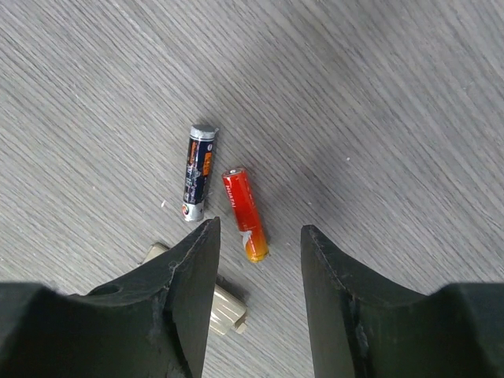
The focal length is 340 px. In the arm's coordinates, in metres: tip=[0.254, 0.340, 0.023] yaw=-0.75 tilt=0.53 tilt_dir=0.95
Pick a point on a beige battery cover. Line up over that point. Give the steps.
Beige battery cover: at (227, 309)
Spot straight below the gripper: (259, 225)
Error right in the picture ≈ -0.016 m
Error up in the picture ≈ -0.045 m
Picture right, in the arm's axes = (cos(yaw), sin(yaw)) = (cos(-0.75), sin(-0.75)) = (0.732, -0.682)
Picture up, in the arm's axes = (-sin(yaw), cos(yaw)) = (0.682, 0.732)
Move = error right × picture right + error up × picture up = -0.016 × (0.732, -0.682) + (-0.045) × (0.682, 0.732) = (-0.042, -0.022) m
Goal = tip + move = (0.254, 0.340) + (-0.042, -0.022) = (0.212, 0.318) m
Distance to move = √((-0.042)² + (-0.022)²) = 0.047 m
Lined up already (within 0.02 m)? 0.047 ≥ 0.02, so no
